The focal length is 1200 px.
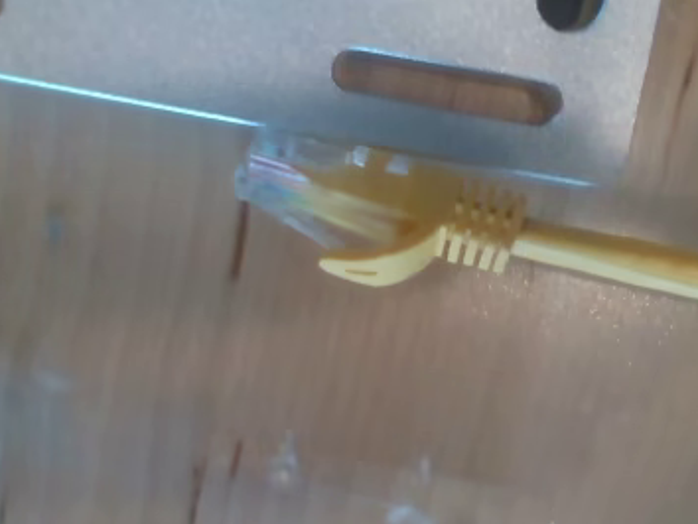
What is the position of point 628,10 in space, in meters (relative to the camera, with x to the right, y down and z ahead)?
(0.036, -0.033, 0.164)

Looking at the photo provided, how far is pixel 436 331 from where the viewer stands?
0.17 meters

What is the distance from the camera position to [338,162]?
6.28 inches

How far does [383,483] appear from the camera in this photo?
171mm

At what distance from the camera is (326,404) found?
0.557 feet

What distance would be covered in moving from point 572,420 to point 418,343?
2.5 cm

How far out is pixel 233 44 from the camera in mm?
160

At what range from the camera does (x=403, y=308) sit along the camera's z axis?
0.17m

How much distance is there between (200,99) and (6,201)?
31 mm

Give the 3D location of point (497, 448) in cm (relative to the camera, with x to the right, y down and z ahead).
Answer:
(2.1, 2.7, 17.2)

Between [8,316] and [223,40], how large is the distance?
0.05 meters

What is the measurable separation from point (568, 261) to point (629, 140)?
0.02m

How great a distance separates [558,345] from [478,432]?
17 mm

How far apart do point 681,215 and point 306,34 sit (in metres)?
0.06

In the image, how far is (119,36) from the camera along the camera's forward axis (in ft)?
0.52

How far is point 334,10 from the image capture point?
0.529ft

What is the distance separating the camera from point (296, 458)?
0.17 m

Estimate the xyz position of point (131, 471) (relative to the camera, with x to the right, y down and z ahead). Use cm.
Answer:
(-3.1, 3.0, 16.9)
